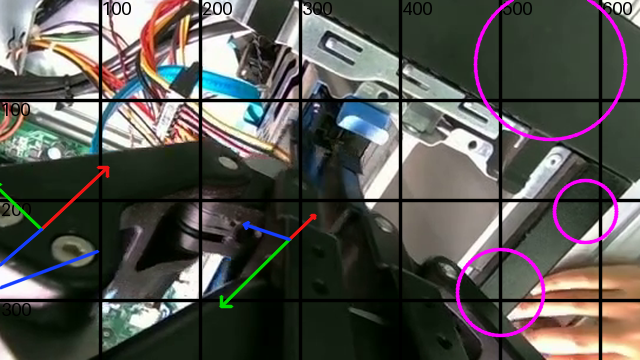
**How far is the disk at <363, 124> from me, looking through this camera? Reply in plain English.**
I'd estimate 14.6 cm.

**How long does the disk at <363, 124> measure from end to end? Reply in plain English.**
About 1.7 cm, I think.

